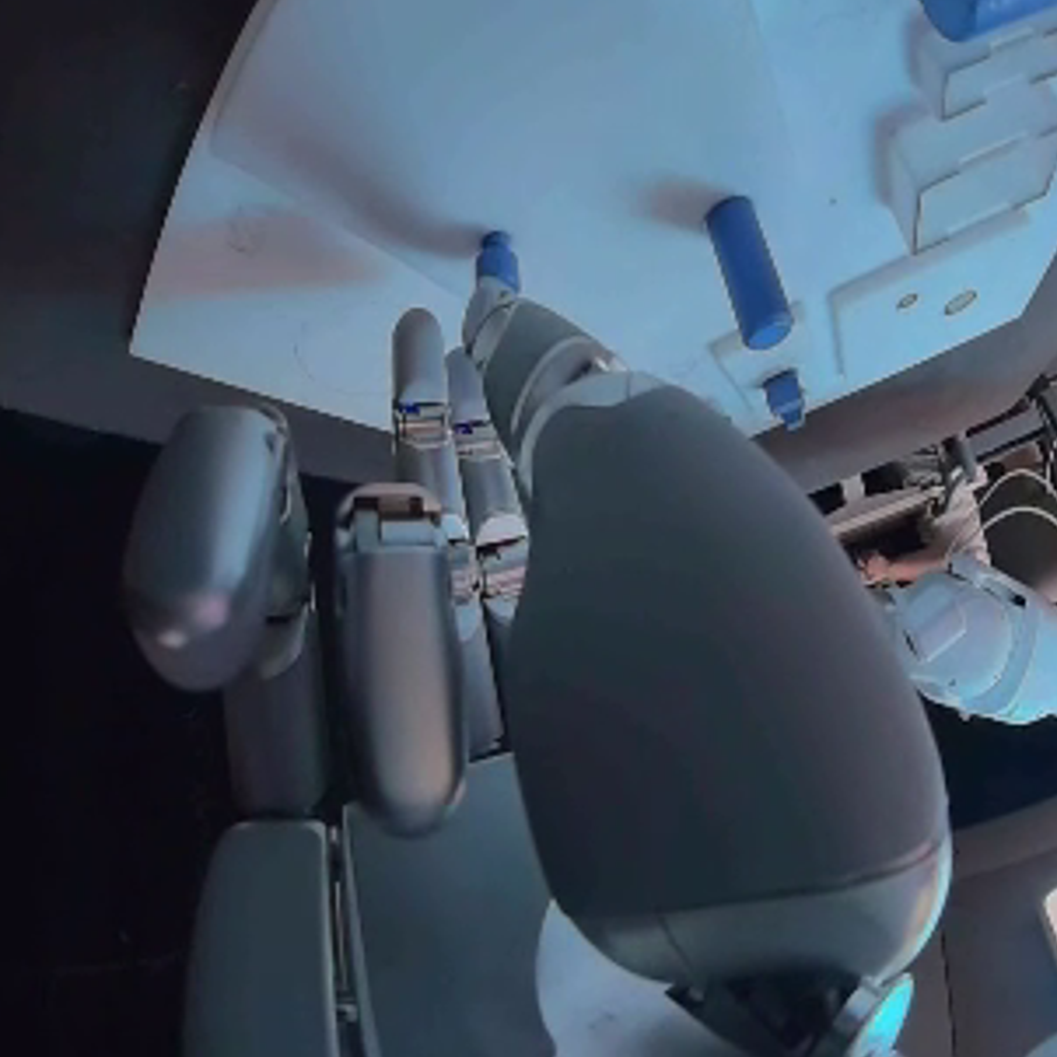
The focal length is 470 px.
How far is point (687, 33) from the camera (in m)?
0.096
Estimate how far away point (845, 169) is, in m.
0.143
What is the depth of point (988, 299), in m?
0.233
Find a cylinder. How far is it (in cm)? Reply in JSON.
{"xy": [743, 257], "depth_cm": 13.1}
